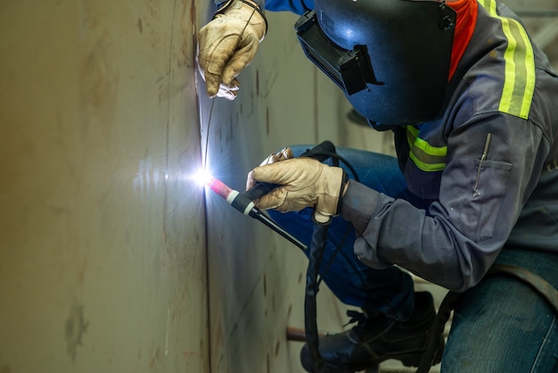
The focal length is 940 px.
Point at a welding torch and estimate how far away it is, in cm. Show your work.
Position in the image: (263, 190)
Edge pixels: (234, 208), (334, 151)
Apparent size = sqrt((334 - 234)**2 + (208 - 151)**2) = 115 px
Physical size ~ 21.0 cm
Depth = focal length * physical size / apparent size = 940 * 21.0 / 115 = 171.7 cm
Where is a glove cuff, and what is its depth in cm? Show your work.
Position in the image: (341, 193)
Edge pixels: (337, 215), (344, 169)
Apparent size = sqrt((344 - 337)**2 + (215 - 169)**2) = 47 px
Physical size ~ 8.8 cm
Depth = focal length * physical size / apparent size = 940 * 8.8 / 47 = 176.0 cm
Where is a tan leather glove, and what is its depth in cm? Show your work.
Position in the image: (301, 186)
Edge pixels: (249, 177), (341, 191)
Apparent size = sqrt((341 - 249)**2 + (191 - 177)**2) = 93 px
Physical size ~ 17.8 cm
Depth = focal length * physical size / apparent size = 940 * 17.8 / 93 = 179.9 cm
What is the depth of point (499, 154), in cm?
168.4
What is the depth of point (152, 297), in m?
1.510
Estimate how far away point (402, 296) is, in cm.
217.9
